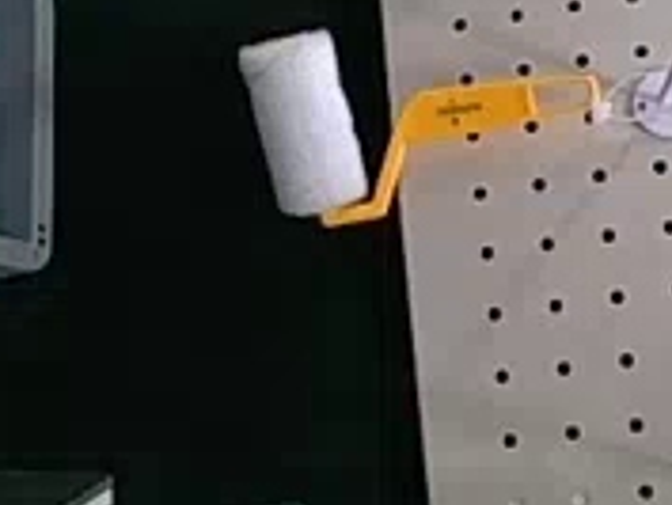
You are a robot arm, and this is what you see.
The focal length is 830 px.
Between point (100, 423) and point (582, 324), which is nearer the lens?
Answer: point (582, 324)
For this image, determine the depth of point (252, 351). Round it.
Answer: ~43 cm
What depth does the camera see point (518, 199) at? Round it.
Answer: ~38 cm
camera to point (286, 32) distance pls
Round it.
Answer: ~45 cm
